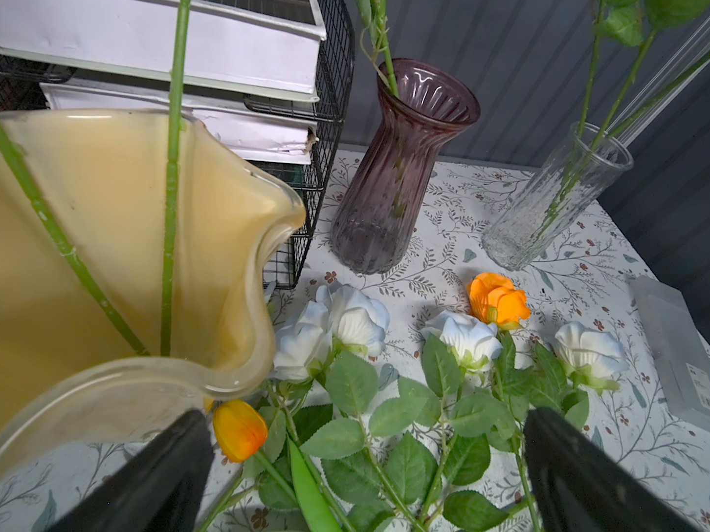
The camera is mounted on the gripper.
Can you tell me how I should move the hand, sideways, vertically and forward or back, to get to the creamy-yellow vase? 5.9 inches to the left, 0.5 inches up, 2.9 inches forward.
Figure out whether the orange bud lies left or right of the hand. Left.
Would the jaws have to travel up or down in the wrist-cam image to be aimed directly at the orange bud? Down.
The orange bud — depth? 10.0 inches.
